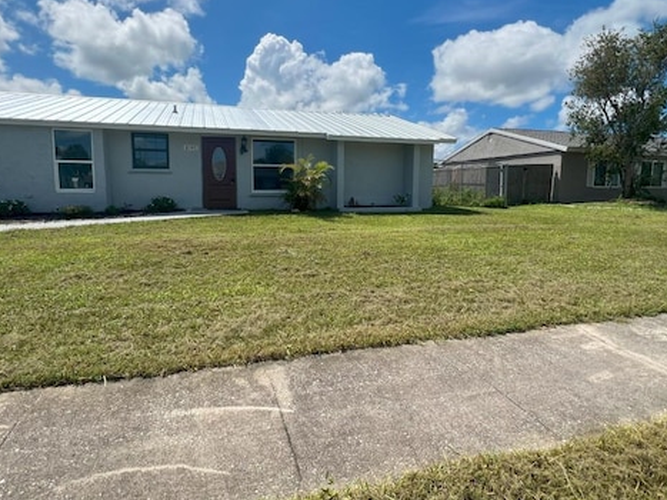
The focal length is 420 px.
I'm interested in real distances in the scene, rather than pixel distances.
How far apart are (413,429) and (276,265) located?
3.81 meters

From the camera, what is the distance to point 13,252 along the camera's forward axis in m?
6.31

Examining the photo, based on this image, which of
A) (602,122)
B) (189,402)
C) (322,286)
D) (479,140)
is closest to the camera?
(189,402)

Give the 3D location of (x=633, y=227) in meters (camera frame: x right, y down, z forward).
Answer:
(7.58, -0.59, 11.07)

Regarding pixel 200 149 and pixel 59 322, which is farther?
pixel 200 149

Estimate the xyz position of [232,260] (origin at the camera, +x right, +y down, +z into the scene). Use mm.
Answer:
(-1523, 150, 6154)

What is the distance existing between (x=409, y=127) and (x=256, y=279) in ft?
39.8

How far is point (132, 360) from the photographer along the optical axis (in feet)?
10.2

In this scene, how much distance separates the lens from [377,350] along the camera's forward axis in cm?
351

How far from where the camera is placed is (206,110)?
14.5 m

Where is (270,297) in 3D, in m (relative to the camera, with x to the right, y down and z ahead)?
(-0.71, 0.52, 4.63)

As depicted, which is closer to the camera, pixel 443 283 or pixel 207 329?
pixel 207 329

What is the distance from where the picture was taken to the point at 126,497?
191 cm

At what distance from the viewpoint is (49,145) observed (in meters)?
10.5

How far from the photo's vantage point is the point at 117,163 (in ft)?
37.2

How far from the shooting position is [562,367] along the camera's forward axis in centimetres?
333

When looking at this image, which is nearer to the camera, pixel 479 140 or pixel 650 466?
pixel 650 466

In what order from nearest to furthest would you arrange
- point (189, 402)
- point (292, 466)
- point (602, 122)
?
point (292, 466), point (189, 402), point (602, 122)

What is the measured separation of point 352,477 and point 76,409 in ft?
5.67

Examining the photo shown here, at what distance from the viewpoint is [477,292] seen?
5069 millimetres

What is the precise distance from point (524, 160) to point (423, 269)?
19.3 metres

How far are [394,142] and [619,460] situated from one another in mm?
12309

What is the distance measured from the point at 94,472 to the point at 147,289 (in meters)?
2.98
